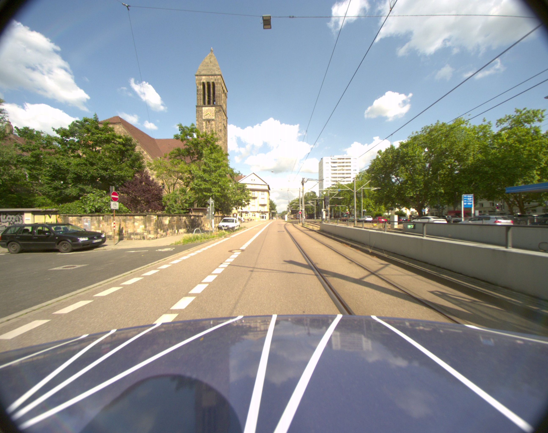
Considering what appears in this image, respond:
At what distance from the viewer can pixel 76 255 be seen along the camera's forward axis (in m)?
9.54

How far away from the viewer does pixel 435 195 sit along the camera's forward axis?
41191 millimetres

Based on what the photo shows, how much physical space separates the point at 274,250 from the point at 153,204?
1619 centimetres

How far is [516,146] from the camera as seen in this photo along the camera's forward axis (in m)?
33.9

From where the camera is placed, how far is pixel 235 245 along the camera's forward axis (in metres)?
11.4

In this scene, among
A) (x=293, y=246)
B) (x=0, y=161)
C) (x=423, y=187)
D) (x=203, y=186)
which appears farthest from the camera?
(x=423, y=187)

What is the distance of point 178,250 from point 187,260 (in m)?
3.23

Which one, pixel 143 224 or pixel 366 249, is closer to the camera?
pixel 366 249

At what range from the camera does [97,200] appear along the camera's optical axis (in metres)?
14.6

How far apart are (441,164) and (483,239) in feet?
117

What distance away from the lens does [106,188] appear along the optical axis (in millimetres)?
22689

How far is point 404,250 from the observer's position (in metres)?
6.15

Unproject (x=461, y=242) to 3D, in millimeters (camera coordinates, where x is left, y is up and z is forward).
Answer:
(-11665, -1472, 12051)

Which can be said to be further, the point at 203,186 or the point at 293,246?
the point at 203,186

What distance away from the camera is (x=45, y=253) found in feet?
34.0

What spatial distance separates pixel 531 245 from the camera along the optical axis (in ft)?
29.8

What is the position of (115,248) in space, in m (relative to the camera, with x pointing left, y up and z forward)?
(9.19, -1.73, 11.10)

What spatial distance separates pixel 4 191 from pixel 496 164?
77.9 metres

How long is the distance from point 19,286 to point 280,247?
29.3ft

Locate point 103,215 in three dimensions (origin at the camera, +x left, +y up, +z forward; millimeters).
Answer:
(13522, 264, 15156)

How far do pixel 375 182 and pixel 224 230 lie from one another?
3796cm

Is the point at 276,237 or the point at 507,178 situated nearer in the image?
the point at 276,237

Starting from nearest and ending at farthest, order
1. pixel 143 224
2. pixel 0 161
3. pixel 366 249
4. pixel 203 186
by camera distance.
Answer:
1. pixel 366 249
2. pixel 143 224
3. pixel 203 186
4. pixel 0 161
